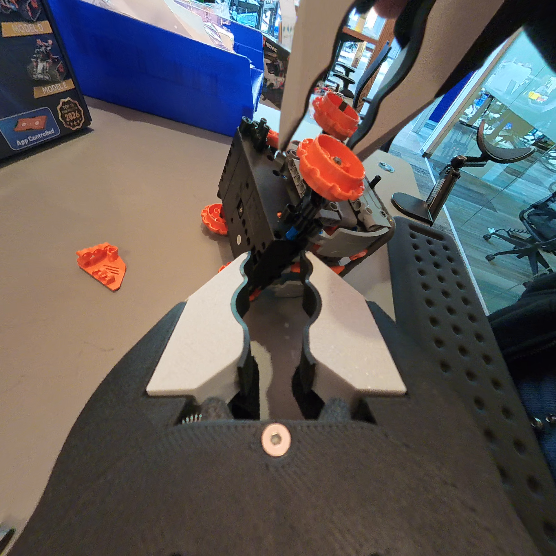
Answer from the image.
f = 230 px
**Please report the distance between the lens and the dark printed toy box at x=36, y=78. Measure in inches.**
8.8 in

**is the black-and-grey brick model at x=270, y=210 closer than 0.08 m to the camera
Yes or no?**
no

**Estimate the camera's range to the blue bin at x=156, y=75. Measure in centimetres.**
31.0 cm

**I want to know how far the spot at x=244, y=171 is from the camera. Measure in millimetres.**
162 mm

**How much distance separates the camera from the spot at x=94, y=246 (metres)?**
0.186 m

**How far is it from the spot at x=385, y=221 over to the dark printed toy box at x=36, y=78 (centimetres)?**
34.7 cm

